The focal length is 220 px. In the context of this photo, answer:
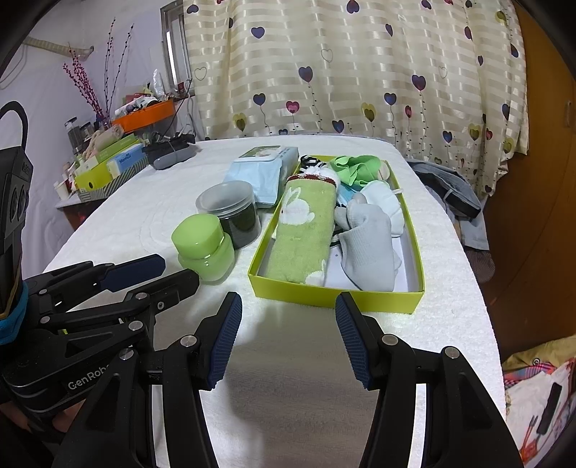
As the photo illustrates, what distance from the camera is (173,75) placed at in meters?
0.70

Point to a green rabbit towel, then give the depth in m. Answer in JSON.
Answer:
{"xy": [306, 230], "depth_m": 0.193}

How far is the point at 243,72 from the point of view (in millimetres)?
598

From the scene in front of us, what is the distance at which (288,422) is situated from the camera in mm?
119

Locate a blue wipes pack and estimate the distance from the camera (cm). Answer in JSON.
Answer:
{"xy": [261, 173], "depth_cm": 28.6}

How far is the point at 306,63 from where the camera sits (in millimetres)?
590

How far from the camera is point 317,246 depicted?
0.19m

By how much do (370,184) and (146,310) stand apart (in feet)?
0.83

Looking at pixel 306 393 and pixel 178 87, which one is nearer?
pixel 306 393

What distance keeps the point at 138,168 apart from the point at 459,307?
873 mm

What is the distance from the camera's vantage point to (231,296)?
112mm

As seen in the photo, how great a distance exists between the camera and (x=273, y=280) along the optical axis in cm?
17.9

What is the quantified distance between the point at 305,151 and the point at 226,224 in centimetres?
34.1

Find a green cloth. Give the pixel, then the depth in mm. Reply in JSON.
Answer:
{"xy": [355, 167], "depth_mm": 269}

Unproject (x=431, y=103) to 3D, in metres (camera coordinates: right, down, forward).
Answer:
(0.547, -0.520, 0.578)

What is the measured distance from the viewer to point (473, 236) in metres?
0.50

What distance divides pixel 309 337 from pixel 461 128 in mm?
940

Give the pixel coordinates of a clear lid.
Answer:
[230,209]

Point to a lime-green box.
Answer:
[332,296]

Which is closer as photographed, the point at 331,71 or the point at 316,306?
the point at 316,306

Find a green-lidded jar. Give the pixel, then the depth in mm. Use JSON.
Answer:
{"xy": [203, 245], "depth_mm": 190}

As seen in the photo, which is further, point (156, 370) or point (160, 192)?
point (160, 192)

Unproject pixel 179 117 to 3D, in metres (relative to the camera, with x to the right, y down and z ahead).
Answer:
(-0.488, -0.565, 0.814)
